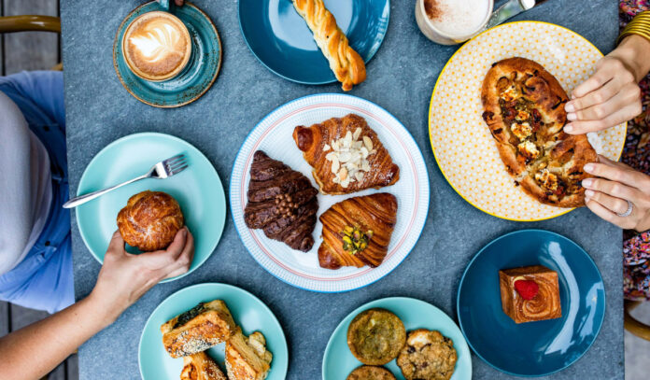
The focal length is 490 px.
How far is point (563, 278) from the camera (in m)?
0.694
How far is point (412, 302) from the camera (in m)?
0.677
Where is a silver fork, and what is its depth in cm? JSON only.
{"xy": [151, 173], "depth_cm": 66.3}
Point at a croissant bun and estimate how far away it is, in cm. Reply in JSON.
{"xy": [320, 151], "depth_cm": 65.7}
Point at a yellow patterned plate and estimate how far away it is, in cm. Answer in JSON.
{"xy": [473, 133], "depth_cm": 68.0}
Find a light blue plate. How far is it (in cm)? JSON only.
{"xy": [180, 187], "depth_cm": 68.1}
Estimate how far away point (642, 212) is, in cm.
65.8
